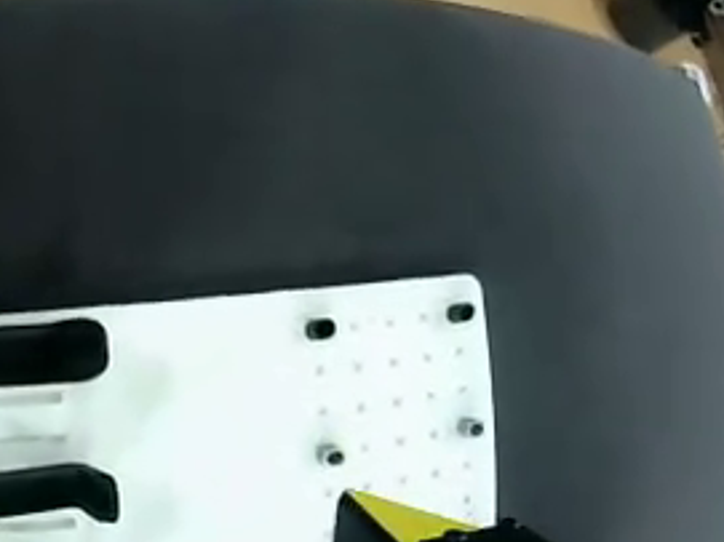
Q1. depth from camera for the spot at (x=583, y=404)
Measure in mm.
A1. 335mm.

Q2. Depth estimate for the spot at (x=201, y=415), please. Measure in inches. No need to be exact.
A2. Depth: 9in.

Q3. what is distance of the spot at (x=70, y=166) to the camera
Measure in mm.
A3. Roughly 242mm from the viewpoint.

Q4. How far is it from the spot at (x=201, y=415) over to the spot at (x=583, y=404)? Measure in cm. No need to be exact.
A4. Roughly 24cm in a straight line.

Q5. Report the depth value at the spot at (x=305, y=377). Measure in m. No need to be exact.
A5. The camera is 0.26m from the spot at (x=305, y=377).

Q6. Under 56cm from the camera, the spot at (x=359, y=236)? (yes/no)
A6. Yes

